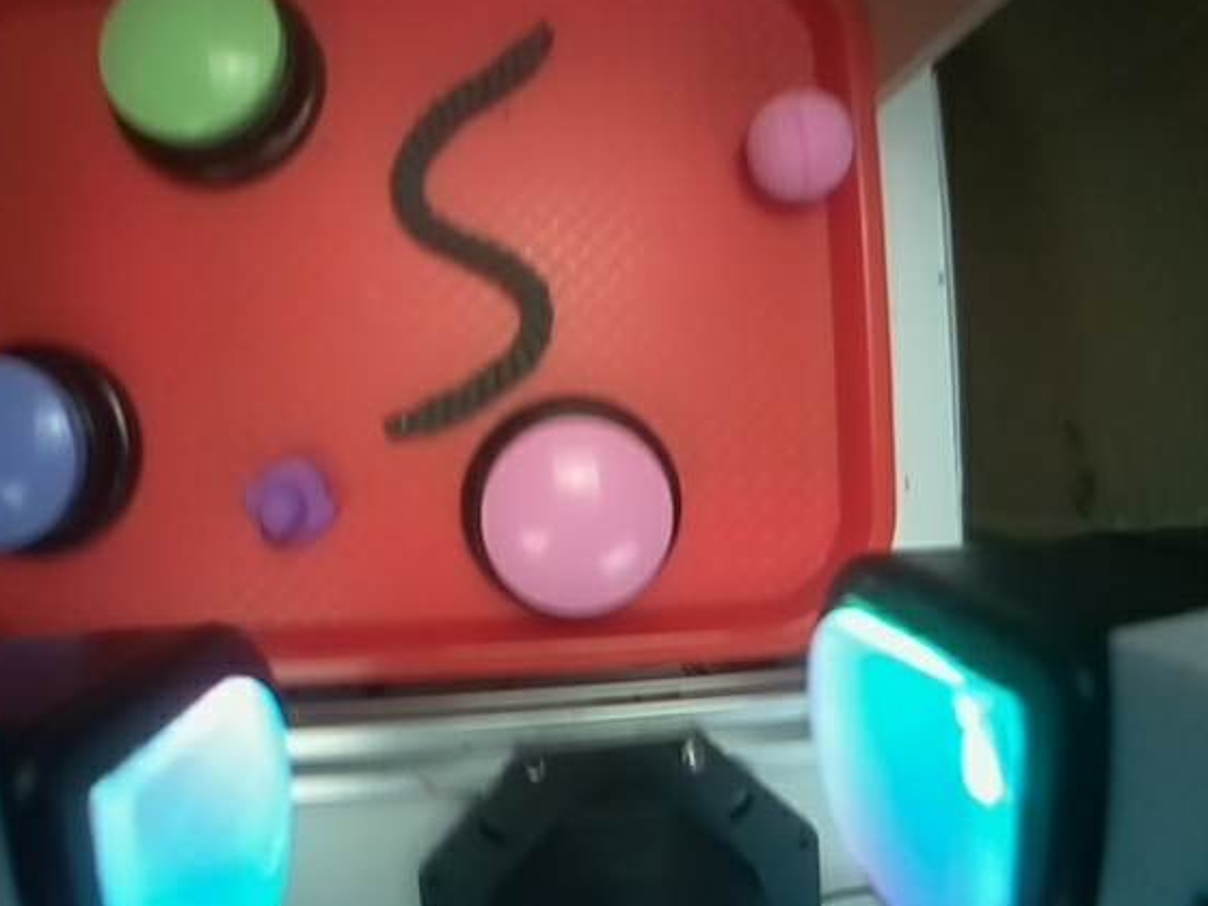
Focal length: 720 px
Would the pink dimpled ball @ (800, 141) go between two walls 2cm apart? No
